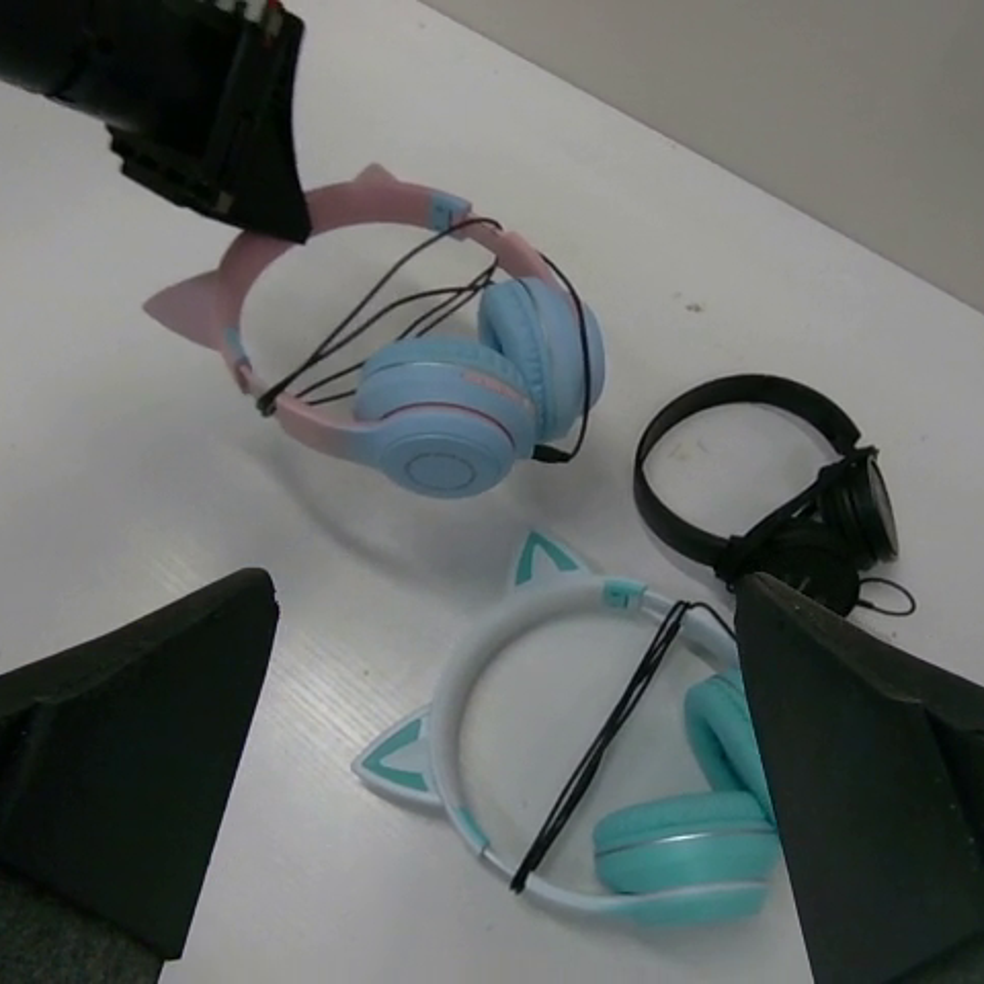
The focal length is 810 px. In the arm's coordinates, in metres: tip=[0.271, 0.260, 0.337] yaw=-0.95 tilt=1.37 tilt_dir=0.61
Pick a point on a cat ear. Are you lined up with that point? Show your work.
Cat ear: pixel (394, 769)
Going straight down, the gripper lands at: (489, 808)
Offset right in the image ≈ -0.048 m
Offset up in the image ≈ 0.015 m
Image right, in the arm's axes = (cos(yaw), sin(yaw)) = (cos(-0.95), sin(-0.95)) = (0.582, -0.813)
Image up, in the arm's axes = (-sin(yaw), cos(yaw)) = (0.813, 0.582)
Move = offset right × image right + offset up × image up = -0.048 × (0.582, -0.813) + 0.015 × (0.813, 0.582) = (-0.016, 0.048) m
Target = tip + move = (0.271, 0.260) + (-0.016, 0.048) = (0.255, 0.308) m
Length of the move = √((-0.016)² + 0.048²) = 0.051 m
Lined up (within 0.02 m)? 0.051 ≥ 0.02, so no
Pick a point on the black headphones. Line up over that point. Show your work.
Black headphones: pixel (831, 531)
Going straight down, the gripper lands at: (489, 808)
Offset right in the image ≈ 0.193 m
Offset up in the image ≈ 0.147 m
Image right, in the arm's axes = (cos(yaw), sin(yaw)) = (cos(-0.95), sin(-0.95)) = (0.582, -0.813)
Image up, in the arm's axes = (-sin(yaw), cos(yaw)) = (0.813, 0.582)
Move = offset right × image right + offset up × image up = 0.193 × (0.582, -0.813) + 0.147 × (0.813, 0.582) = (0.232, -0.071) m
Target = tip + move = (0.271, 0.260) + (0.232, -0.071) = (0.503, 0.189) m
Length of the move = √(0.232² + (-0.071)²) = 0.243 m
Lined up before the move (within 0.02 m)? 0.243 ≥ 0.02, so no
